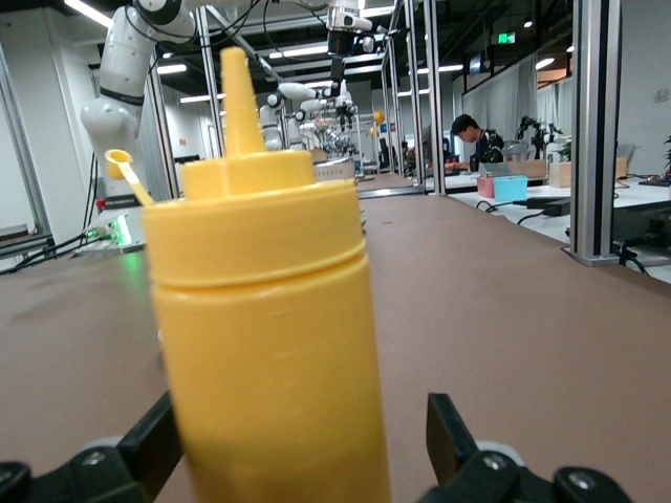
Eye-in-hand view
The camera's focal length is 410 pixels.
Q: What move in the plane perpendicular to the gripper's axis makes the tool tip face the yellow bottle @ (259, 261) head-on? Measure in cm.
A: 0.8 centimeters to the left, then 6.6 centimeters up
